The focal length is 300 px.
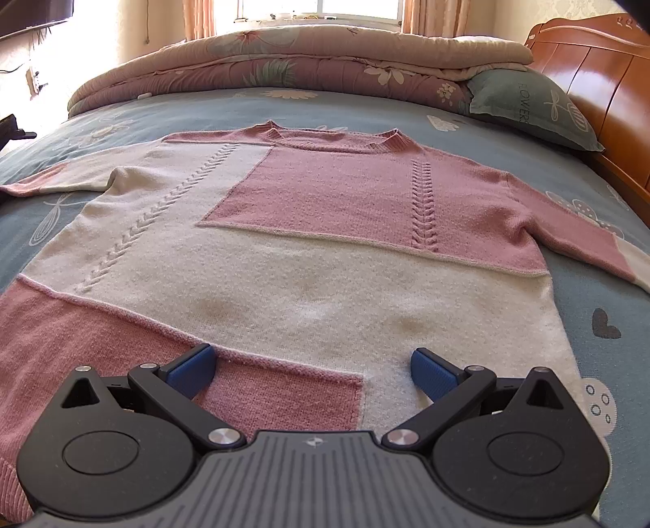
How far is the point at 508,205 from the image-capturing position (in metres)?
0.25

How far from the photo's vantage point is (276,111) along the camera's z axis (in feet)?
1.73

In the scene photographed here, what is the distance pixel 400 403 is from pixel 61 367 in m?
0.19

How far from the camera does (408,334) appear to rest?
158mm

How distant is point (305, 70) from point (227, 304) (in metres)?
0.86

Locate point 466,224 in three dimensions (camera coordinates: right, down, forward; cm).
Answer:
(13.1, -4.8, 23.7)

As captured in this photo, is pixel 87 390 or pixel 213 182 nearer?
pixel 87 390

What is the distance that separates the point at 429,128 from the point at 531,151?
274 millimetres

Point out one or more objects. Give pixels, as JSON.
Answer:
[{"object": "wooden headboard", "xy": [601, 73]}]

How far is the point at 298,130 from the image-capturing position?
41.2cm

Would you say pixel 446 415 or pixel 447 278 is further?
pixel 447 278

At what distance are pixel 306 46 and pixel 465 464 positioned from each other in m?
0.99

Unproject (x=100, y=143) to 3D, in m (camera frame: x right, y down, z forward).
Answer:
(-0.428, -0.273, 0.448)

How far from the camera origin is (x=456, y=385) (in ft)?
0.30

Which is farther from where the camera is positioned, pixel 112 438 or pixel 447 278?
pixel 447 278

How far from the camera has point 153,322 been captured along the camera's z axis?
5.97 inches

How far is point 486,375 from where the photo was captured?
0.08 meters

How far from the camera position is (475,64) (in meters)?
0.64
